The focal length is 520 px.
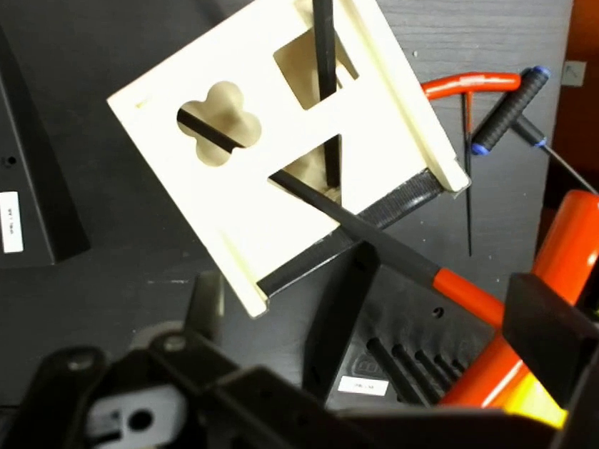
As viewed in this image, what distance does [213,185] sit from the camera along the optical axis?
0.276 m

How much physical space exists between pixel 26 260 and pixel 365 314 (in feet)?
0.809

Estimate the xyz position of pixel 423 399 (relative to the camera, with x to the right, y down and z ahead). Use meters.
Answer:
(0.093, 0.131, 0.399)

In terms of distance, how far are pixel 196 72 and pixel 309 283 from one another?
0.225m

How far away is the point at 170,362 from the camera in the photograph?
0.106 meters

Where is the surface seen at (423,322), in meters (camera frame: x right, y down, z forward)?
(0.095, 0.076, 0.413)

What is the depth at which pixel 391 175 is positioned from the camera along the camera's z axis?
0.288m

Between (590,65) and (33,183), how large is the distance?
4.060 feet

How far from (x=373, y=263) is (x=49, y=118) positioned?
265 millimetres

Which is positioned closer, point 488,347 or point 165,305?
point 488,347

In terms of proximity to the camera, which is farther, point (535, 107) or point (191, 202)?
point (535, 107)

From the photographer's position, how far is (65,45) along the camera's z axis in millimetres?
369

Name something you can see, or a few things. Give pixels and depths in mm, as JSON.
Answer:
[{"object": "wooden holder", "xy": [232, 207], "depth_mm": 280}]

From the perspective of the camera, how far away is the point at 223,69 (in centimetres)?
26.4

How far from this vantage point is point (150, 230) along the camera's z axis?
1.343 feet

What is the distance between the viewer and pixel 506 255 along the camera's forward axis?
1.498 ft

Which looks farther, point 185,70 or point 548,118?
point 548,118

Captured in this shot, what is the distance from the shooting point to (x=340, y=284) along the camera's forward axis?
17.36 inches
